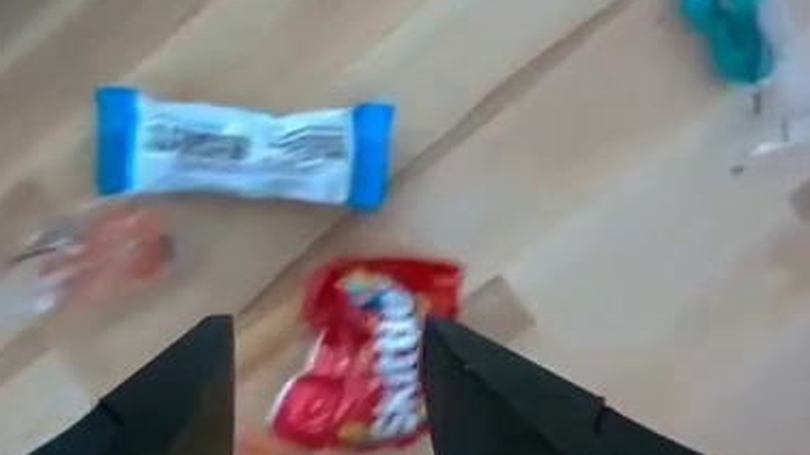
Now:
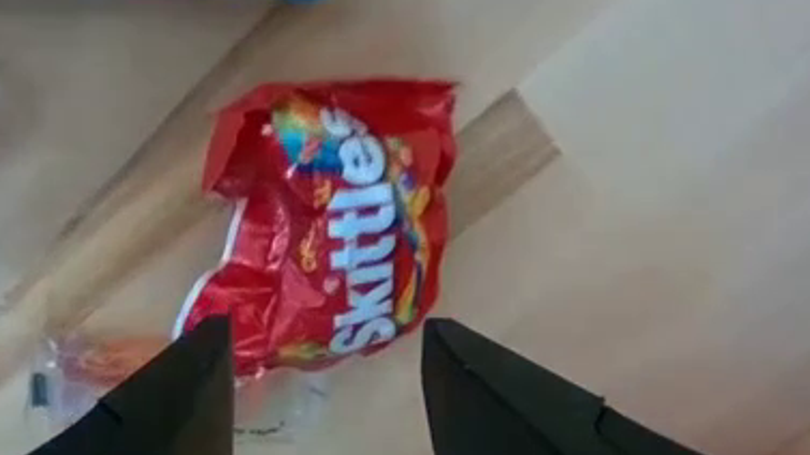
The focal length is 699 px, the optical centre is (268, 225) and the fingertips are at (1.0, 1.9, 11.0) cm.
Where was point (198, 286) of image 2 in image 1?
[291, 381]
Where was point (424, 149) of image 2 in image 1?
[440, 302]
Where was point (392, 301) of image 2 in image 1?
[415, 399]
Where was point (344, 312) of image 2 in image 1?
[381, 404]
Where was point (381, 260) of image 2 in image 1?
[408, 369]
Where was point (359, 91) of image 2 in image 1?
[399, 266]
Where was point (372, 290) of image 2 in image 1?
[401, 390]
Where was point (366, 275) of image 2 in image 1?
[397, 379]
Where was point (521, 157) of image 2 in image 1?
[507, 320]
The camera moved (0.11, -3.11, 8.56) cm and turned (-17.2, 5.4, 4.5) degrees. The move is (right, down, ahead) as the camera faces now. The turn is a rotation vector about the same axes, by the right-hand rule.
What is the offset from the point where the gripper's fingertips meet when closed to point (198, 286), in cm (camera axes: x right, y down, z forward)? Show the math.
Same point in image 1: (291, 381)
Lens distortion: small
Corrected for the turn = (291, 381) rotated by (17.2, -5.4, -4.5) degrees = (229, 169)
Disparity in y = 169 - 286 = -117 px
Pixels from centre = 169 - 225 = -56 px
Depth = (focal length * move down - pixels from centre * move ahead) / disparity = (699 * (-3.11) - (-56) * 8.56) / (-117) = (-2173.89 - (-479.36)) / (-117) = -1694.53 / (-117) = 14.5 cm
Right of the camera = (x - centre x) * depth / focal length = (198 - 268) * 14.5 / 699 = -1.5 cm
Down from the camera = (y - centre y) * depth / focal length = (286 - 225) * 14.5 / 699 = 1.3 cm
Offset = (right, down, depth) - fingertips = (-1.5, 1.3, 14.5) - (1.0, 1.9, 11.0) = (-2.5, -0.6, 3.5) cm
Between the fingers? no
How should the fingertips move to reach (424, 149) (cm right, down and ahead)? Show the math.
Same point in image 1: (440, 302)
Lens distortion: small
Corrected for the turn = (440, 302) rotated by (17.2, -5.4, -4.5) degrees = (370, 80)
Disparity in y = 80 - 149 = -69 px
Pixels from centre = 80 - 225 = -145 px
Depth = (focal length * move down - pixels from centre * move ahead) / disparity = (699 * (-3.11) - (-145) * 8.56) / (-69) = (-2173.89 - (-1241.2)) / (-69) = -932.69 / (-69) = 13.5 cm
Right of the camera = (x - centre x) * depth / focal length = (424 - 268) * 13.5 / 699 = 3.0 cm
Down from the camera = (y - centre y) * depth / focal length = (149 - 225) * 13.5 / 699 = -1.5 cm
Offset = (right, down, depth) - fingertips = (3.0, -1.5, 13.5) - (1.0, 1.9, 11.0) = (2.0, -3.4, 2.5) cm
Between the fingers? no
